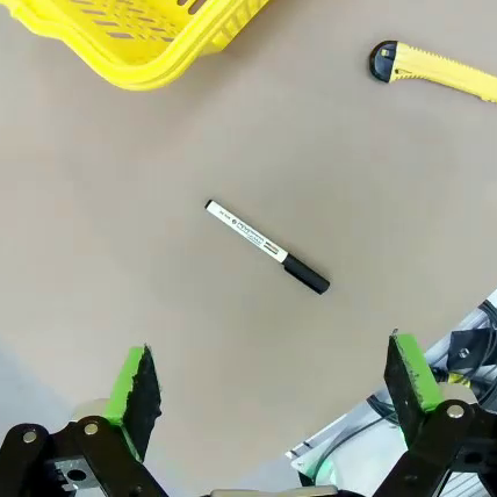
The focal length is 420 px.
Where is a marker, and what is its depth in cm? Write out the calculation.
Position in the image: (294, 265)
Opposite edges: (207, 204), (327, 290)
Apparent span = √((327 − 207)² + (290 − 204)²) = 148 px
Actual span ≈ 13.8 cm
Depth = focal length × actual span ÷ apparent span = 420 × 13.8 ÷ 148 = 39.2 cm
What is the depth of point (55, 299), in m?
0.434
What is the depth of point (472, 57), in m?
0.326
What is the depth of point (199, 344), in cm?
43.2
